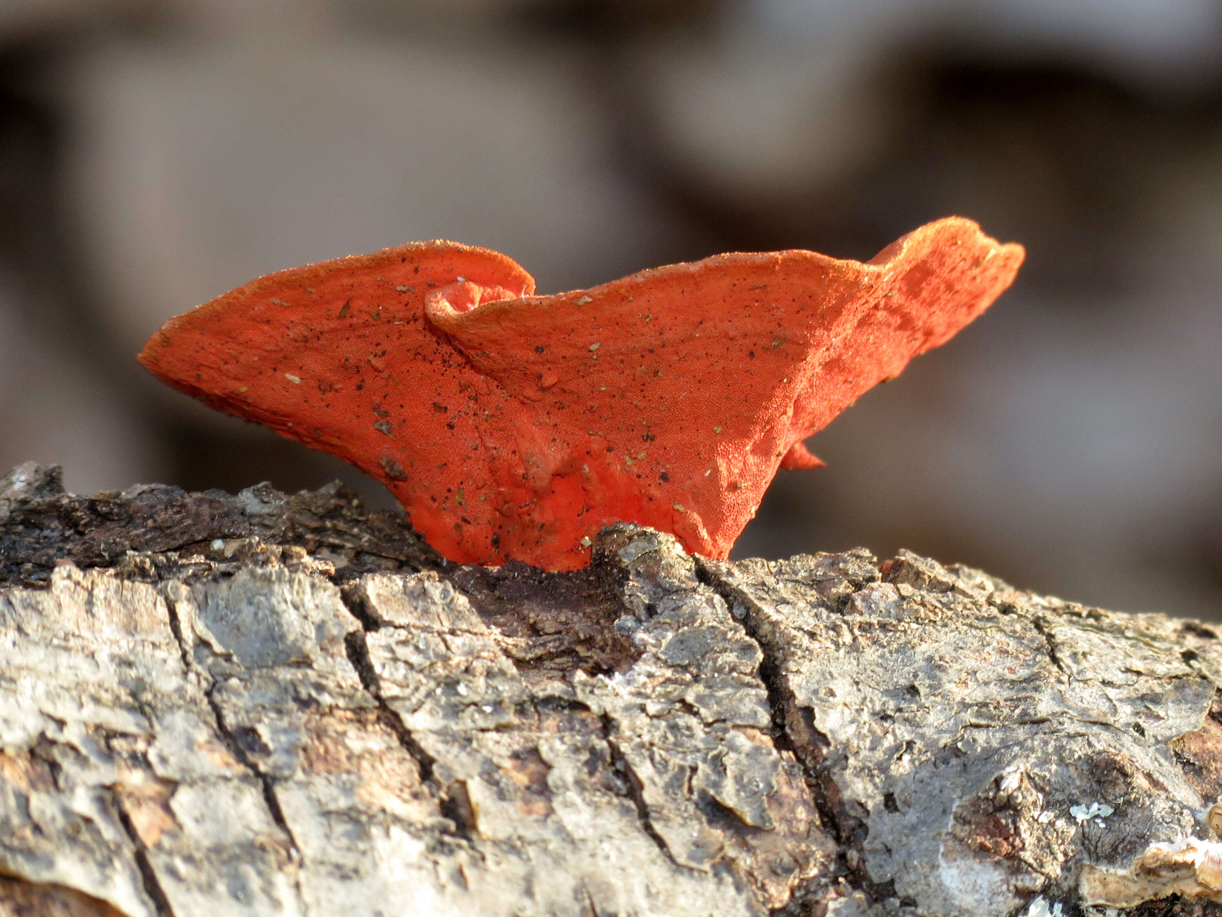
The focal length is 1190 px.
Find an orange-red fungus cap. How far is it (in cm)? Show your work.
Position in the image: (573, 377)
Edge pixels: (152, 371), (1007, 285)
Size in pixels = √((1007 - 152)² + (371 - 285)²) = 859 px
True size ≈ 5.3 cm
Depth = focal length × true size / size in pixels = 1190 × 5.3 / 859 = 7.3 cm
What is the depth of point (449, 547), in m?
0.08
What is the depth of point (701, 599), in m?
0.07
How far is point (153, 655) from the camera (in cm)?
6.1
